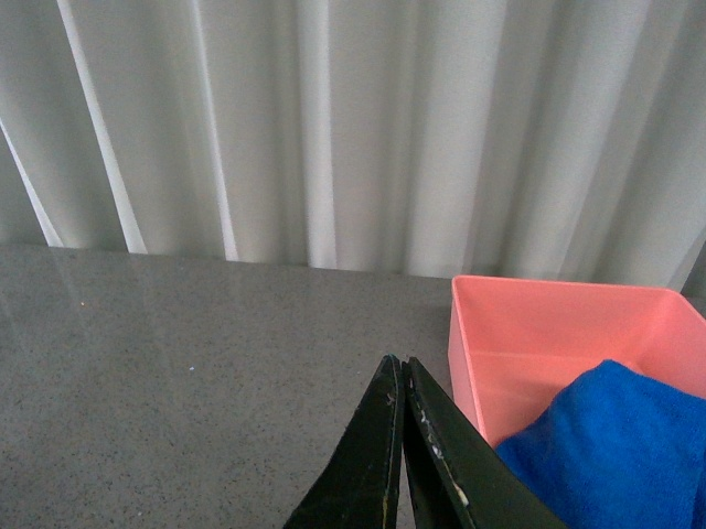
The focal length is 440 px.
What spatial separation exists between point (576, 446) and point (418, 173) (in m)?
0.396

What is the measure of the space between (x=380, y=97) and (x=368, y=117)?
28 millimetres

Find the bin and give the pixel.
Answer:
(552, 331)

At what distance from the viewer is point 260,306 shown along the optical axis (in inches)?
23.63

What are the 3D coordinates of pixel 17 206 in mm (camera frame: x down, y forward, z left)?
(-105, 721, 557)

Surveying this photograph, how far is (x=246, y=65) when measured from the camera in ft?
1.822

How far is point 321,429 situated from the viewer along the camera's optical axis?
429 millimetres

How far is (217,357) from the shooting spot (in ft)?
1.686

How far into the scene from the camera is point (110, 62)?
55.6 cm

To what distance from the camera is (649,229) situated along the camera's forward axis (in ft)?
2.024

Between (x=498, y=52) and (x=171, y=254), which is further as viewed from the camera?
(x=171, y=254)

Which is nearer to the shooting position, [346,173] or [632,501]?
[632,501]

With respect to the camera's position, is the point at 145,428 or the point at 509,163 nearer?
the point at 145,428

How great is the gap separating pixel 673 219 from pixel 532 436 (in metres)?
0.404

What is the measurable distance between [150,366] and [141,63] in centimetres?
39.3

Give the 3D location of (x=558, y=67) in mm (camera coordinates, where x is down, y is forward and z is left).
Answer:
(-246, 530, -250)

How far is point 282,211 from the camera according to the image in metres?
0.689

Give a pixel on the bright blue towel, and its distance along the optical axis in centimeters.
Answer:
[617, 440], 32.6 centimeters

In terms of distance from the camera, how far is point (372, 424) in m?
0.075
